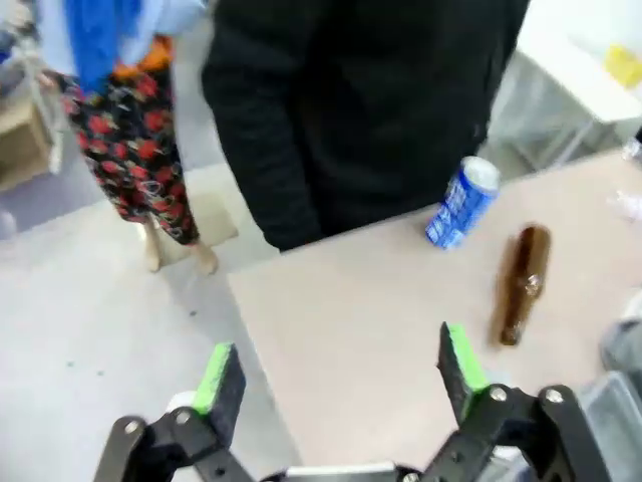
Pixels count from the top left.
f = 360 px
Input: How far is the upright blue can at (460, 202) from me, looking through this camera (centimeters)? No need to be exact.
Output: Approximately 40 cm.
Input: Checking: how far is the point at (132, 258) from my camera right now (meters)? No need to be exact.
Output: It's about 1.31 m away.
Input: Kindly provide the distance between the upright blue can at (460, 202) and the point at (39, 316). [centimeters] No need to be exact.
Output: I'd say 149 cm.
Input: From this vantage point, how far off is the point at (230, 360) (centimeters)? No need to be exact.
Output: Roughly 13 cm from the viewpoint.
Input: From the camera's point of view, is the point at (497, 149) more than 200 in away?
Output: No.
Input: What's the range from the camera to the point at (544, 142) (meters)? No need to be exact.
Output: Maybe 2.19 m.
